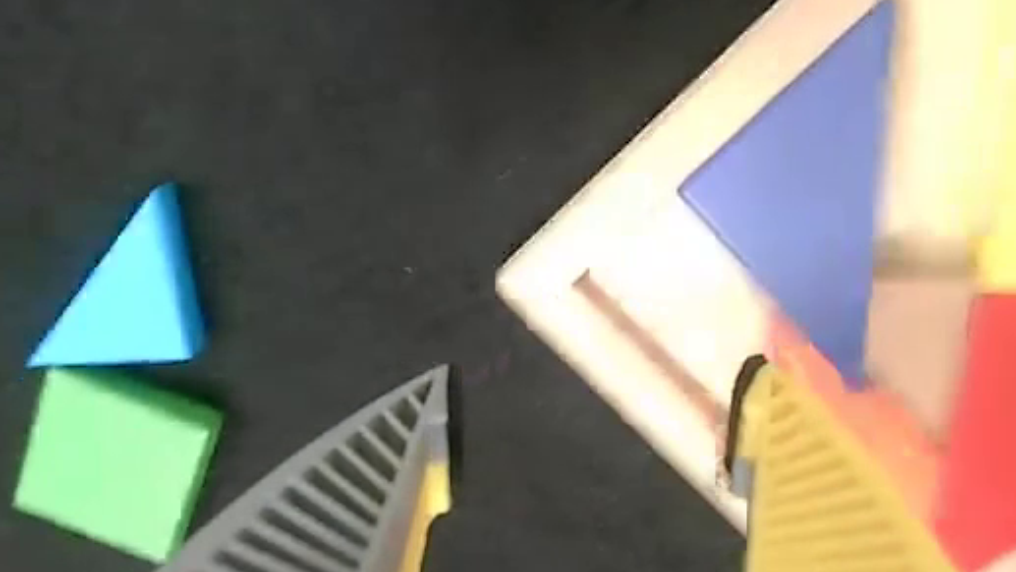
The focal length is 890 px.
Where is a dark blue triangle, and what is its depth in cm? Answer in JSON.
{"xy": [812, 189], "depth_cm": 15.4}
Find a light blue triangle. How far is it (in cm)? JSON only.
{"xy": [124, 297], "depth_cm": 17.1}
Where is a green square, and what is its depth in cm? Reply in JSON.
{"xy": [120, 462], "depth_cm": 18.2}
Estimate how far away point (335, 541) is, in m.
0.091
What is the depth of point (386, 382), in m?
0.181
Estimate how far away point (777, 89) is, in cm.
14.7
